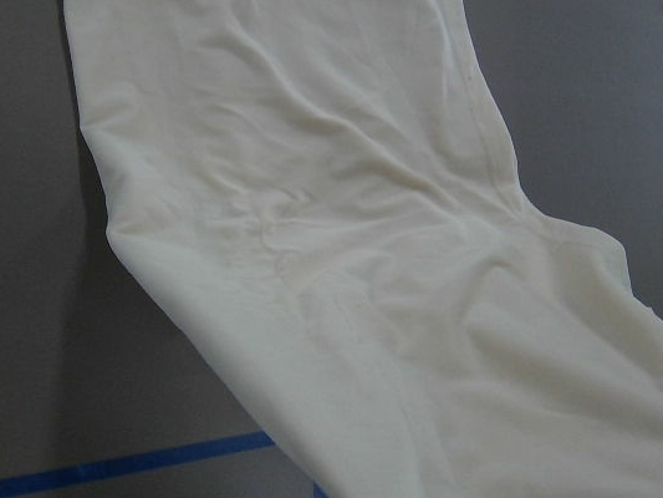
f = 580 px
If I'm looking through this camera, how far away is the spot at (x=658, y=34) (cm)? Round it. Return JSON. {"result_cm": 53}
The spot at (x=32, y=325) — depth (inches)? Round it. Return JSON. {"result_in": 12}
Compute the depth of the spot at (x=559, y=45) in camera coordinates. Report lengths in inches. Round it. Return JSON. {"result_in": 19}
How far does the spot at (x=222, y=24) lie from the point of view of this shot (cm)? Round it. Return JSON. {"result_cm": 35}
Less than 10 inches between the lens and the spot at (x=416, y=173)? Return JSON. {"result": false}
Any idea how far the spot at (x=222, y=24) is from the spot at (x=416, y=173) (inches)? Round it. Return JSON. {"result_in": 6}
